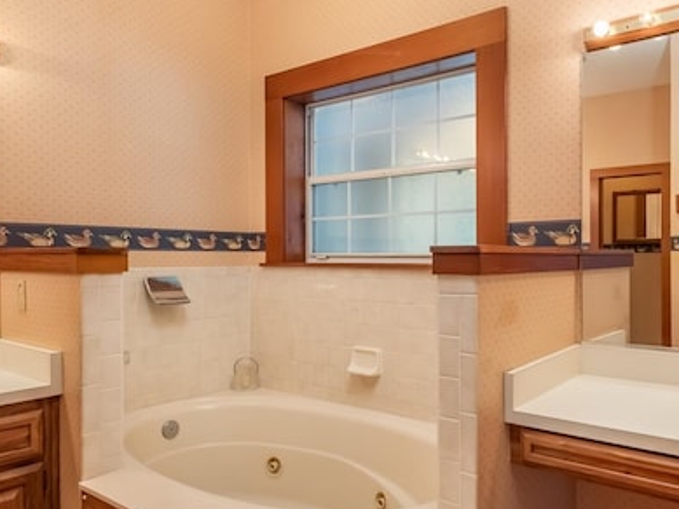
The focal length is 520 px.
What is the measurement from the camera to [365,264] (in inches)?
103

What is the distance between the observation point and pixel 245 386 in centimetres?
298

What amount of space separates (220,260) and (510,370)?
1.96 metres

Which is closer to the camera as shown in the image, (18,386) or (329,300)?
(18,386)

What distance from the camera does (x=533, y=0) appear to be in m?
2.00

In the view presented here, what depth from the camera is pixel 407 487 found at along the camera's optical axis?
214 centimetres

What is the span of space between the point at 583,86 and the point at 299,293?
173 cm

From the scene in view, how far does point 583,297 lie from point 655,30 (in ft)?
3.24

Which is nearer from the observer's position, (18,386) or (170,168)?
(18,386)

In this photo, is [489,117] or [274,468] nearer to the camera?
[489,117]

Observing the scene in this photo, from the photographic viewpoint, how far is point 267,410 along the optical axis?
2679mm

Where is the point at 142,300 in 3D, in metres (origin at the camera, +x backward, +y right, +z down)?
(-2.73, -0.93, 0.22)

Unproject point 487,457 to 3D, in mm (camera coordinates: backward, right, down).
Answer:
(-1407, 418, 569)

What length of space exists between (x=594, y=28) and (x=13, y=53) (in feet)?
7.80

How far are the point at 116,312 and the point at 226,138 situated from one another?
141cm

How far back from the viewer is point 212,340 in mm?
2940

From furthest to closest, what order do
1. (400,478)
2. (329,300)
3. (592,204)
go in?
1. (329,300)
2. (400,478)
3. (592,204)

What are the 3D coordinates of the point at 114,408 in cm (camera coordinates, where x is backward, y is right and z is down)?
(-199, -76, 54)

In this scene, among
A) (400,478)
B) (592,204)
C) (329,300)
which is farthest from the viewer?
(329,300)

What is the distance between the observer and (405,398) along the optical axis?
2.38m

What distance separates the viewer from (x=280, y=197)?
2983 millimetres

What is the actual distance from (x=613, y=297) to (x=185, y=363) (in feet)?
6.91

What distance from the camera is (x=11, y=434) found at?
1975mm
